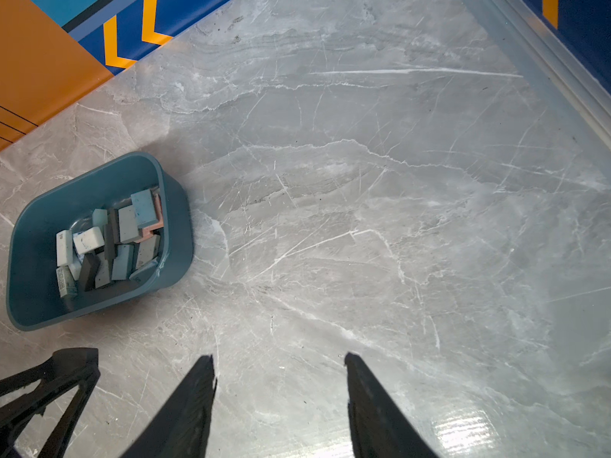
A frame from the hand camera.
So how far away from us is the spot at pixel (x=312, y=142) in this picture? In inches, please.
12.8in
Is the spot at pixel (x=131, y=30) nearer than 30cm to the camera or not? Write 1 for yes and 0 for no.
0
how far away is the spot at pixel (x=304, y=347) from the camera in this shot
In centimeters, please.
27.7cm
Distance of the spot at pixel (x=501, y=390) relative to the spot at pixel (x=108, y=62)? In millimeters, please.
704mm
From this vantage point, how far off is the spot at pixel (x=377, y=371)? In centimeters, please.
26.1cm
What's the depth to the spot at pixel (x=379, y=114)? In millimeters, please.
315mm
